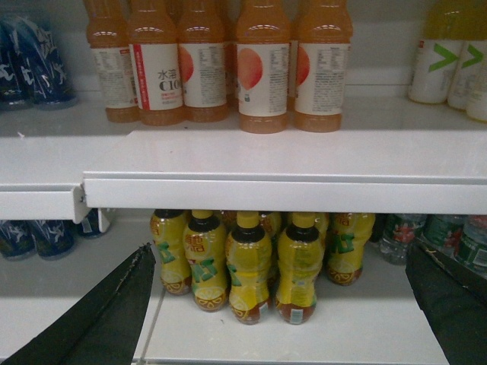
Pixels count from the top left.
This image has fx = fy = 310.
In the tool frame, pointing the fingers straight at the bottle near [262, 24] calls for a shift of 0.01 m to the right and 0.06 m up.
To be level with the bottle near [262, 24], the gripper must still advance 0.31 m.
